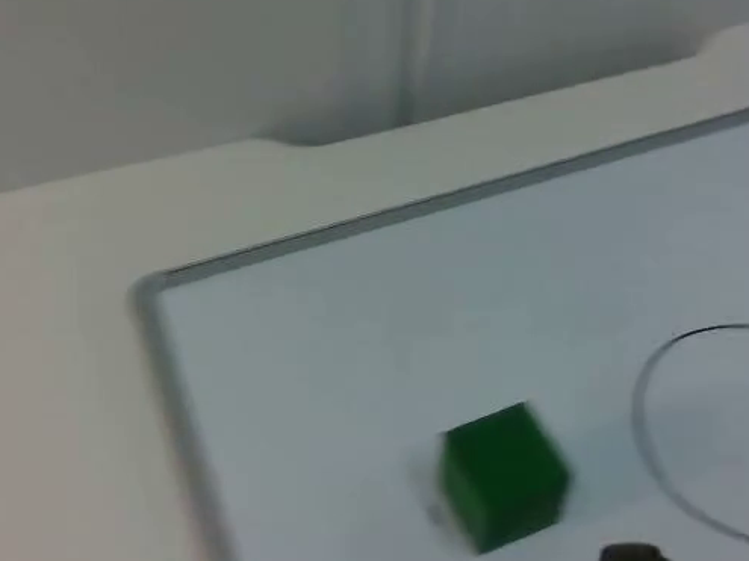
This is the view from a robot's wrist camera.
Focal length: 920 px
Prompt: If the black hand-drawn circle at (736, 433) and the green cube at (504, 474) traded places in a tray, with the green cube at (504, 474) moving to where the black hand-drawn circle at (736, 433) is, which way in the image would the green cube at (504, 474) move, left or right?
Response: right

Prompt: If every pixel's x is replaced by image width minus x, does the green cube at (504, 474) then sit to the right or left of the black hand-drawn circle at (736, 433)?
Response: right

